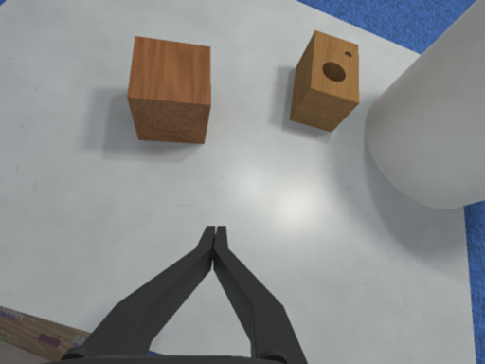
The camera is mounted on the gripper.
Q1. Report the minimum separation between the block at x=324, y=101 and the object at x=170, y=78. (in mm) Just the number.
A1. 90

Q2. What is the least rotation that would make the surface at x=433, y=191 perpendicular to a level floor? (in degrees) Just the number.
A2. 1

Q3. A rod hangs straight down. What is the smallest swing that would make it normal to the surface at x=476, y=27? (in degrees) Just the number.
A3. 90

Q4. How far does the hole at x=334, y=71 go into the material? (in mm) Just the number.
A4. 16

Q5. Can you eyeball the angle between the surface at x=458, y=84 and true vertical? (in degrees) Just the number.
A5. 0

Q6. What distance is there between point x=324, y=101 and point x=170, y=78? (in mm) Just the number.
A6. 141

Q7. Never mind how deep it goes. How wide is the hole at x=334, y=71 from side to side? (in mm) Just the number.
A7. 24

